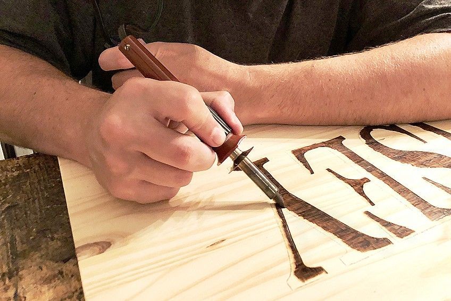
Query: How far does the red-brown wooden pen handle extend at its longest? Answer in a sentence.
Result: I make the red-brown wooden pen handle about 12.8 cm.
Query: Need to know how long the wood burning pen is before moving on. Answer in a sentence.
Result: I make the wood burning pen about 19.0 cm.
